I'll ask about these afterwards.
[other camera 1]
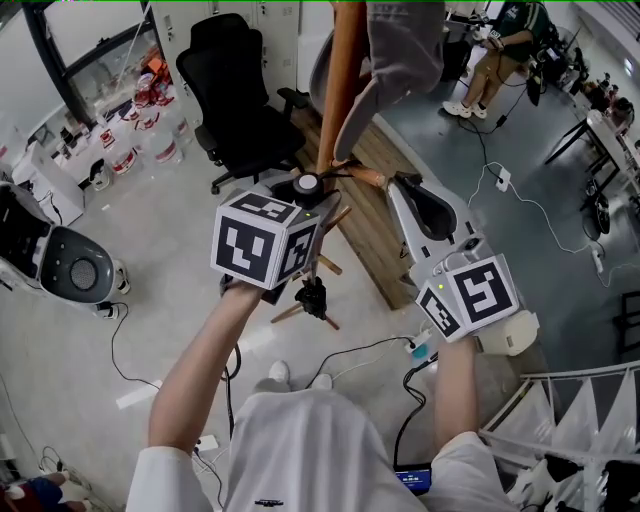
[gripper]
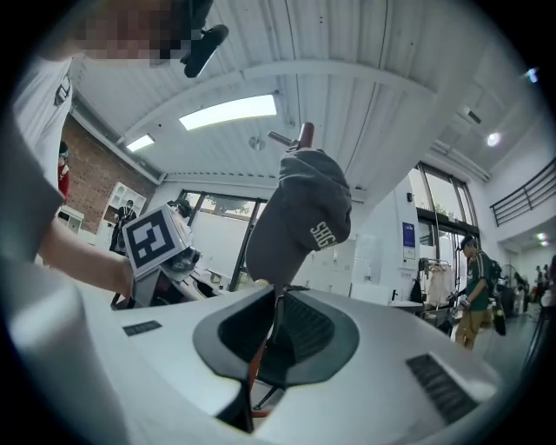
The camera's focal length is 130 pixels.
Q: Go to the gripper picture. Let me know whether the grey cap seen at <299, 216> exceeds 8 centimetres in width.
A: Yes.
